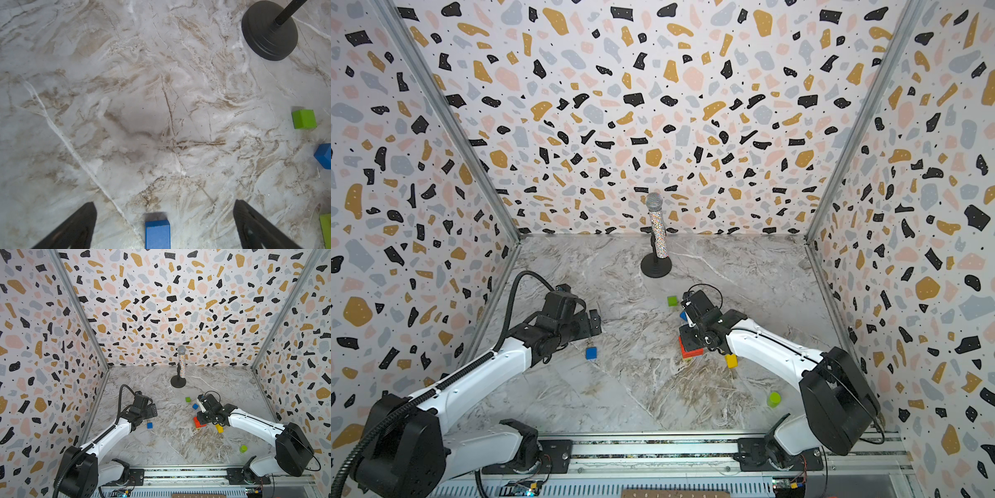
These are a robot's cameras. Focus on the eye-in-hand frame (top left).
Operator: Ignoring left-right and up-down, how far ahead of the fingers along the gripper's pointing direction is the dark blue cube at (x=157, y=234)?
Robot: 3.6 cm.
